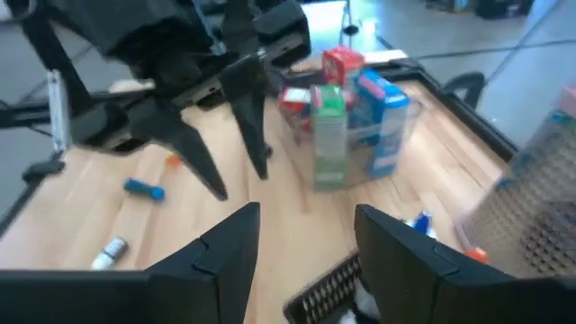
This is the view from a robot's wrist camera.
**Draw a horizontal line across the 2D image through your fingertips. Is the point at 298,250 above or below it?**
In the 2D image, the point at 298,250 is below the fingertips.

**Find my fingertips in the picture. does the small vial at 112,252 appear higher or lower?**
The small vial at 112,252 is lower in the picture.

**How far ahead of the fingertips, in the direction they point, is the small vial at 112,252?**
About 18.6 cm, forward only.

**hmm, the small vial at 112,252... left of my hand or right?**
Looks like left.

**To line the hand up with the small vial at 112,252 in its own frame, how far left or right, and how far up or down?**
You'd move 21.4 cm left and 16.2 cm down.

